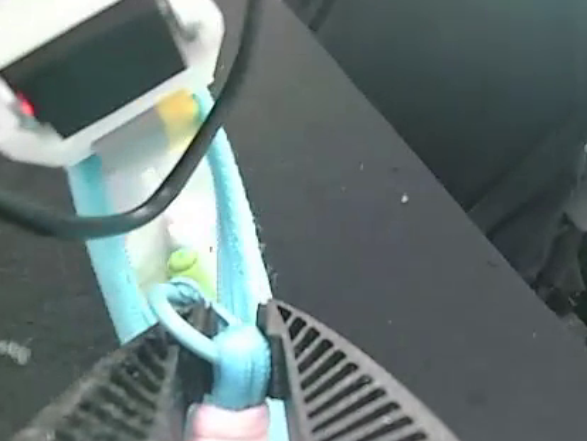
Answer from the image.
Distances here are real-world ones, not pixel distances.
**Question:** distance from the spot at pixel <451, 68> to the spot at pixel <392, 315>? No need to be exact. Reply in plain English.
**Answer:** In the real scene, the spot at pixel <451, 68> and the spot at pixel <392, 315> are separated by 359 millimetres, point to point.

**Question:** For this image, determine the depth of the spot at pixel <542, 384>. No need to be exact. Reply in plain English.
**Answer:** The camera is separated from the spot at pixel <542, 384> by 426 millimetres.

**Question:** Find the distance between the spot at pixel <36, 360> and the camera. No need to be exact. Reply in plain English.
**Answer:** The depth of the spot at pixel <36, 360> is 300 millimetres.

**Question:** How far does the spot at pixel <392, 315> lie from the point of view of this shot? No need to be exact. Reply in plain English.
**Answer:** Along the camera's viewing axis, the spot at pixel <392, 315> is 410 millimetres out.

